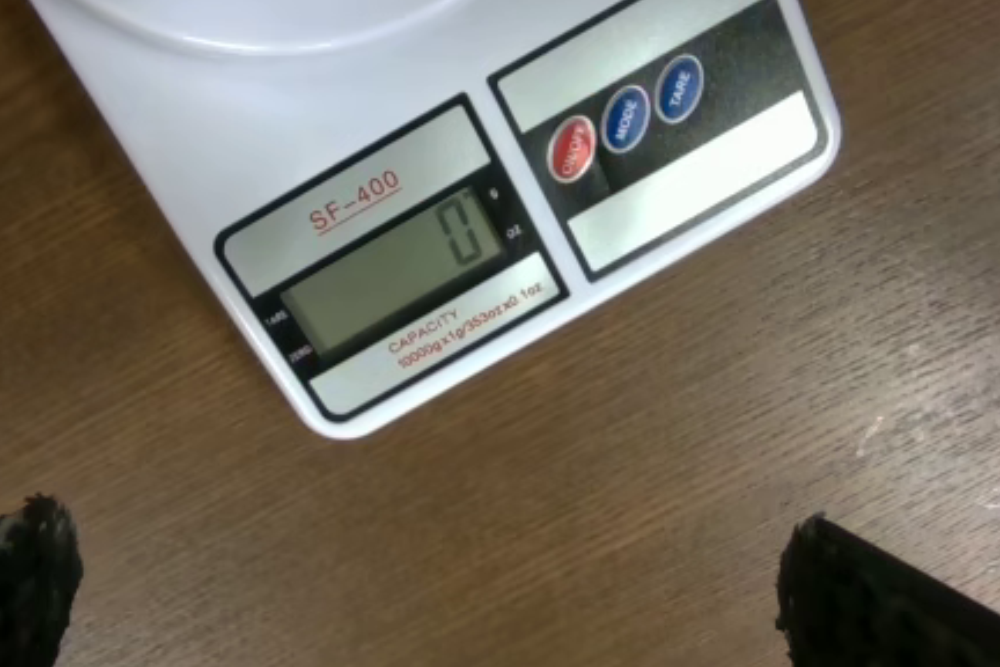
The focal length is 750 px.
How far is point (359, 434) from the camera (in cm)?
18.9
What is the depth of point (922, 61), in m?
0.198
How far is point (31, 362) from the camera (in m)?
0.198
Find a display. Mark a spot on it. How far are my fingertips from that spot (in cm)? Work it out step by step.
Where the fingertips would meet: at (436, 555), depth ≈ 9.5 cm
Display: at (438, 244), depth ≈ 18.0 cm
Forward = object depth - fingertip depth = 18.0 - 9.5 = 8.5 cm
Right of the fingertips ≈ 0.0 cm
Down from the fingertips ≈ -4.4 cm
Distance = √(forward² + right² + down²) = √(8.5² + 0.0² + (-4.4)²) = 9.6 cm
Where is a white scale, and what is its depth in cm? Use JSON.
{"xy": [454, 79], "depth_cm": 17.0}
